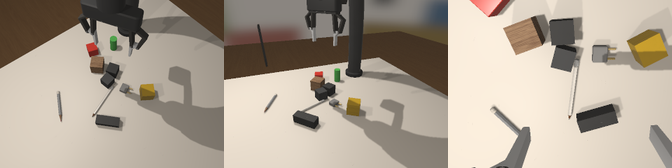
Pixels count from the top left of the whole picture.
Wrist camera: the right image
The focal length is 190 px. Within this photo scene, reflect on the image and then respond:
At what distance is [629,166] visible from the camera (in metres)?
0.46

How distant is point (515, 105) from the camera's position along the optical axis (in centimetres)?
40.2

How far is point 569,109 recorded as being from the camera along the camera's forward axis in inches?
15.40

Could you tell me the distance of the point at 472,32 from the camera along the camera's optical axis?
0.34m

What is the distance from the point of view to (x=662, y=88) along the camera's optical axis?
0.37 meters

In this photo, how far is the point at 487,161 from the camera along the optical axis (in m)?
0.47

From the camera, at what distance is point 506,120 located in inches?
16.16

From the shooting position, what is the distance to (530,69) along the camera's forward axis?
1.207 ft

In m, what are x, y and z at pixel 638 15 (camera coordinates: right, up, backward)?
(0.141, 0.124, -0.316)

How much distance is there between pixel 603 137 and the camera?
1.408 feet

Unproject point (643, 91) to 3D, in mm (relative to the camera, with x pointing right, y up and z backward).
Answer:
(174, -15, -377)
